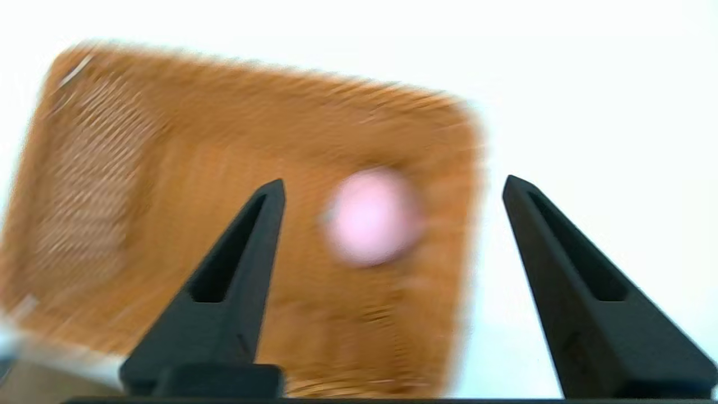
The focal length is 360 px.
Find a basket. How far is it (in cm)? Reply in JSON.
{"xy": [169, 196], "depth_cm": 32.8}
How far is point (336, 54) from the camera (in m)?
0.338
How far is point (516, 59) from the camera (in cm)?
32.4
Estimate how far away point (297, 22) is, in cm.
34.7
